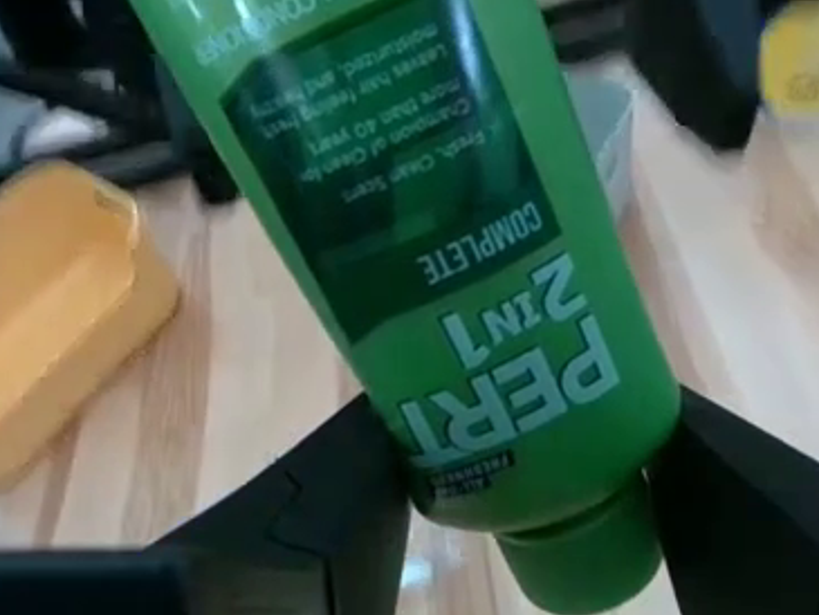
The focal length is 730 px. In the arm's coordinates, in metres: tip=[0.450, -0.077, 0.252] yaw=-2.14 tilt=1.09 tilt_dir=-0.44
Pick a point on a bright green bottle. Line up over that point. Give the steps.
Bright green bottle: at (418, 212)
Going straight down, the gripper lands at: (531, 406)
Offset right in the image ~ -0.004 m
Offset up in the image ~ -0.004 m
Image right, in the arm's axes = (cos(yaw), sin(yaw)) = (cos(-2.14), sin(-2.14)) = (-0.539, -0.842)
Image up, in the arm's axes = (-sin(yaw), cos(yaw)) = (0.842, -0.539)
Move = offset right * image right + offset up * image up = -0.004 * (-0.539, -0.842) + (-0.004) * (0.842, -0.539) = (-0.001, 0.006) m
Target = tip + move = (0.450, -0.077) + (-0.001, 0.006) = (0.449, -0.071) m
Distance to move = sqrt((-0.001)**2 + 0.006**2) = 0.006 m
Lined up before the move (within 0.02 m)? 0.006 < 0.02, so yes
